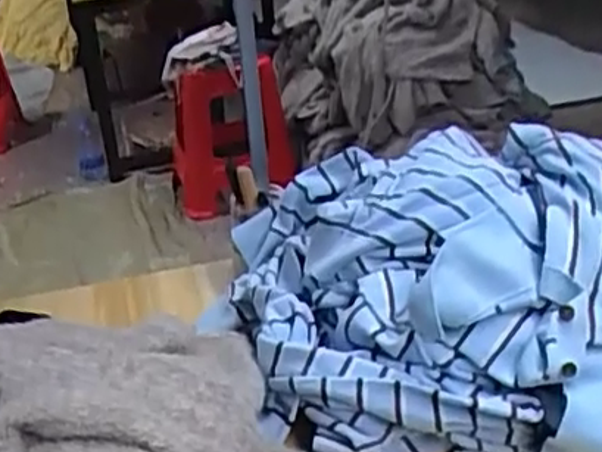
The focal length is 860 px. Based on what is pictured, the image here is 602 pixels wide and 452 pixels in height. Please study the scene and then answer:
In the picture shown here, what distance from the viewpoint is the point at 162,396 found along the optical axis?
2.154 feet

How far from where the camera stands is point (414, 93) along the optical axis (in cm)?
263.2

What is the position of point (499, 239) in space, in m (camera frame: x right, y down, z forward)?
(0.194, 0.013, 0.859)

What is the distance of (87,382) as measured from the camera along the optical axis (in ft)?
2.162

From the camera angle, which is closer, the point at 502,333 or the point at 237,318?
the point at 502,333

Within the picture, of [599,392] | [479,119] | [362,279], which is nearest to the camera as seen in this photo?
[599,392]

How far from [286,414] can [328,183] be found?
0.327 meters

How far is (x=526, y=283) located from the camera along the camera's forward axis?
2.693 ft

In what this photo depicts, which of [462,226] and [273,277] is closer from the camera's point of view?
[462,226]

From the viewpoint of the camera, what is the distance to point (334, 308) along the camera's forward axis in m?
0.887

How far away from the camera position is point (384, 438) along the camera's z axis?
2.644 feet

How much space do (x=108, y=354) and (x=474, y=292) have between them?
0.345 m

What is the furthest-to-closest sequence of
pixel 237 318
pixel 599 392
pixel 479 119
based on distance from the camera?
pixel 479 119 → pixel 237 318 → pixel 599 392

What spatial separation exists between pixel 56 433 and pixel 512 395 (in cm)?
41.4

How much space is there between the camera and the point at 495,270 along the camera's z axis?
2.729 ft

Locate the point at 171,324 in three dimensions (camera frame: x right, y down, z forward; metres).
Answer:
(-0.127, 0.096, 0.835)

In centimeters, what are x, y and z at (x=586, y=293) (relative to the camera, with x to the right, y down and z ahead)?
(26.1, 6.2, 81.1)

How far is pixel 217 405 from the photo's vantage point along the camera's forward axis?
0.681 metres

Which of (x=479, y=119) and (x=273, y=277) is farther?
(x=479, y=119)

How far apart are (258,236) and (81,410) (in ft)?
1.734

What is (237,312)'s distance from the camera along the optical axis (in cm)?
101.0

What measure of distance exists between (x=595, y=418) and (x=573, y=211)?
19.8 centimetres

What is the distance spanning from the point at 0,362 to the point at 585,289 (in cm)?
51.9
